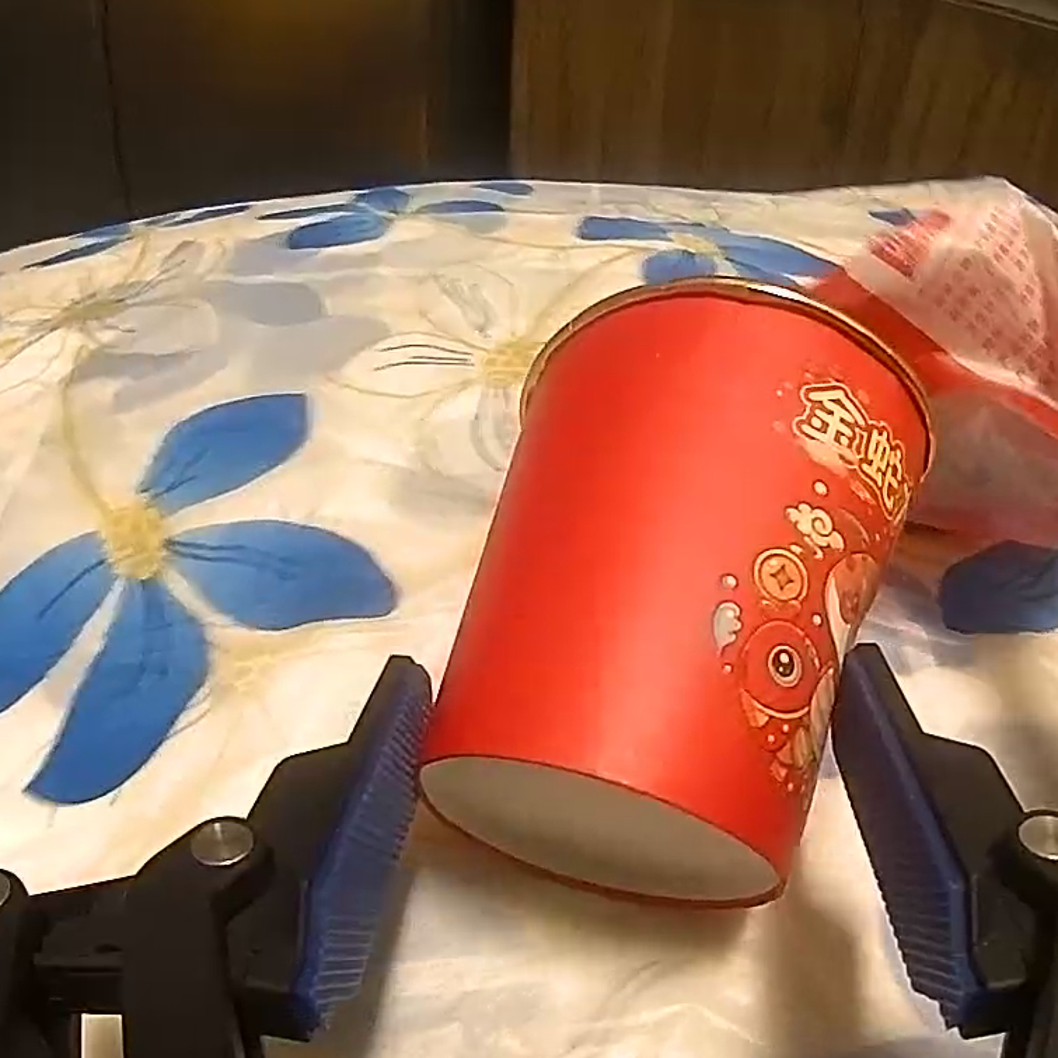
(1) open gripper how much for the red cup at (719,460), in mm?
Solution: For the red cup at (719,460), the width is 52 millimeters.
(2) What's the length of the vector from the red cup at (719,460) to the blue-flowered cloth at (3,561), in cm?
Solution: From the red cup at (719,460) to the blue-flowered cloth at (3,561) it is 15.8 centimeters.
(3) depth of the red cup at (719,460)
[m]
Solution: The camera is separated from the red cup at (719,460) by 0.116 meters.
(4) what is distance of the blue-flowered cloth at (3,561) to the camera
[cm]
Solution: In camera coordinates, the blue-flowered cloth at (3,561) has a depth of 15.5 centimeters.
